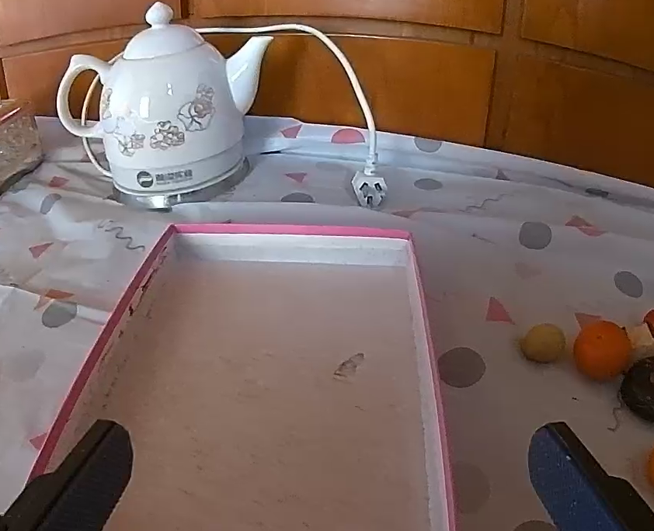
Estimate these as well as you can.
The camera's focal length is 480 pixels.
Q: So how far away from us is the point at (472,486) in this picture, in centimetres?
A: 21.4 centimetres.
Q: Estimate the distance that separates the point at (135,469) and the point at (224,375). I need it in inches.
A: 3.1 inches.
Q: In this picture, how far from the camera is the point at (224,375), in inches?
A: 10.7 inches.
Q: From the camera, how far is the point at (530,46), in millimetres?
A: 464 millimetres.
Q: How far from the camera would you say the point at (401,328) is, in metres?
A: 0.307 metres.
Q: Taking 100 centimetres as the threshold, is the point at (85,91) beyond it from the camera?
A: Nope.
